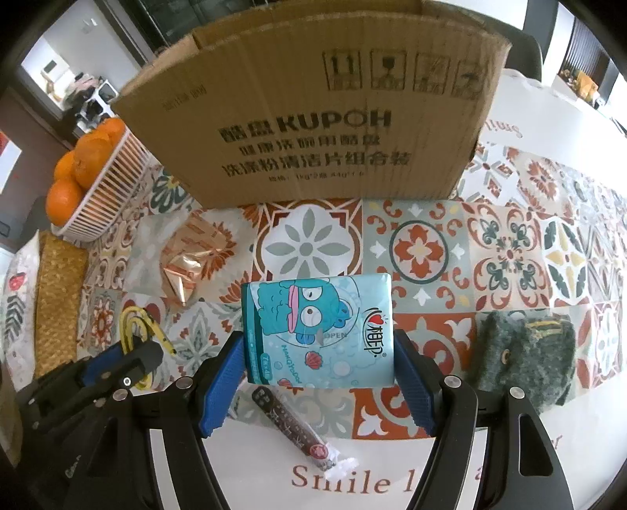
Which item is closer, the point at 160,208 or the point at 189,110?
the point at 189,110

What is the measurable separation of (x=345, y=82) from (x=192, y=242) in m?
0.171

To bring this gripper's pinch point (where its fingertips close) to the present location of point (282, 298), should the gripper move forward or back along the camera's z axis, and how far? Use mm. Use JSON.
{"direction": "back", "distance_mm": 24}

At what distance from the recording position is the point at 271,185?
18.2 cm

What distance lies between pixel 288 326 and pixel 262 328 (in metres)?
0.013

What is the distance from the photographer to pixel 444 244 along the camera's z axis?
178 mm

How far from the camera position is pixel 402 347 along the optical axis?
3.65 inches

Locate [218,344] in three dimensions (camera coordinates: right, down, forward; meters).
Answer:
(-0.084, 0.063, 0.187)

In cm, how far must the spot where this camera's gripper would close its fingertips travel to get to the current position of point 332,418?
7.9

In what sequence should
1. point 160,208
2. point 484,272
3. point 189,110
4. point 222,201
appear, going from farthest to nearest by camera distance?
point 160,208, point 222,201, point 484,272, point 189,110

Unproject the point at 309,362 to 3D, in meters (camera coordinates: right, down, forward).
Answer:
(-0.003, 0.039, 0.098)

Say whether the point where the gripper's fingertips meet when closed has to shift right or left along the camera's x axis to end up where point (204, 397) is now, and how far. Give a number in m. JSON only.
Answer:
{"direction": "left", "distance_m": 0.039}

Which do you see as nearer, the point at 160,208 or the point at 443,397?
the point at 443,397

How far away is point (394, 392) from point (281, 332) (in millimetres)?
108

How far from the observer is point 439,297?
16.7 cm

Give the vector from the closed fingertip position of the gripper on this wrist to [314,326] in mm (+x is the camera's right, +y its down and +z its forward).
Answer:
(-2, -13, -29)

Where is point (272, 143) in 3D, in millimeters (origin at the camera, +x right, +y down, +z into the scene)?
(-29, -80, 136)

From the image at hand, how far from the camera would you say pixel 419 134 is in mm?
118

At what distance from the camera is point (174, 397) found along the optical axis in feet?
0.207

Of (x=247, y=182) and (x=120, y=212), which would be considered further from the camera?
(x=120, y=212)

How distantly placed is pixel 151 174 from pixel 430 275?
0.379 m

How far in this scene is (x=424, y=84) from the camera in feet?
0.274

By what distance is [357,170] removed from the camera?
0.159m

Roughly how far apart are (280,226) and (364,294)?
0.128m

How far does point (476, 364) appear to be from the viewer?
13.7 centimetres

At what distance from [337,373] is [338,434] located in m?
0.098

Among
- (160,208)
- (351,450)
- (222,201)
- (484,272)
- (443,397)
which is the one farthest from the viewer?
(160,208)
